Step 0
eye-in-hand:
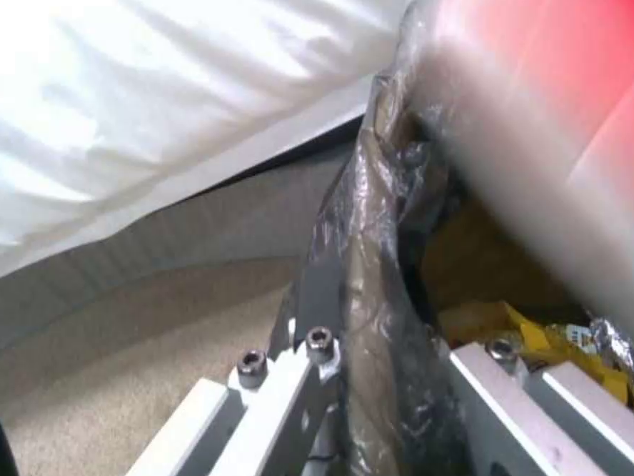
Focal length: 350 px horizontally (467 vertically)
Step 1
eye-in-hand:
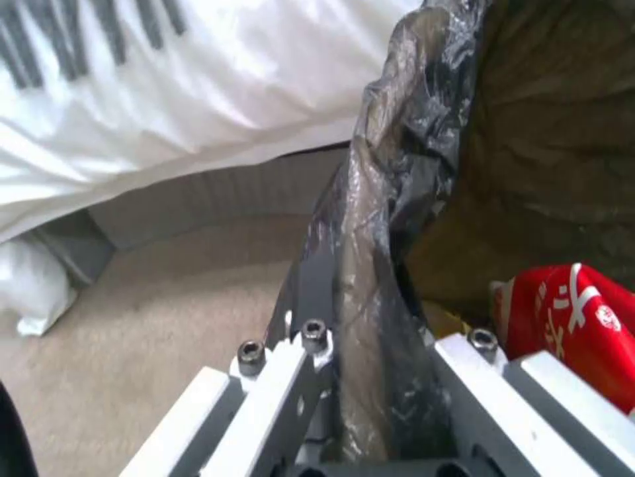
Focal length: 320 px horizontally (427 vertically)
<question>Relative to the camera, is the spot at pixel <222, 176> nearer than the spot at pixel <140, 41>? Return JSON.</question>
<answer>{"result": false}</answer>
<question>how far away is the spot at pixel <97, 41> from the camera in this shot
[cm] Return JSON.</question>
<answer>{"result_cm": 41.7}</answer>
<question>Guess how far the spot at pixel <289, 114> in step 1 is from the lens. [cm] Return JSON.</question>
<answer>{"result_cm": 46.2}</answer>
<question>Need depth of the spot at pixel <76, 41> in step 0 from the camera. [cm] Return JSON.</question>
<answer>{"result_cm": 31.1}</answer>
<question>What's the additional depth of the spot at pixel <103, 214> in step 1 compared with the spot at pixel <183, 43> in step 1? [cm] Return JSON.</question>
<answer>{"result_cm": 33.5}</answer>
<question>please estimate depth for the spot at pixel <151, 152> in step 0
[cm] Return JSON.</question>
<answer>{"result_cm": 37.7}</answer>
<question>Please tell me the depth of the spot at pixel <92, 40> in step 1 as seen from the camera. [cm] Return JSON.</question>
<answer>{"result_cm": 41.7}</answer>
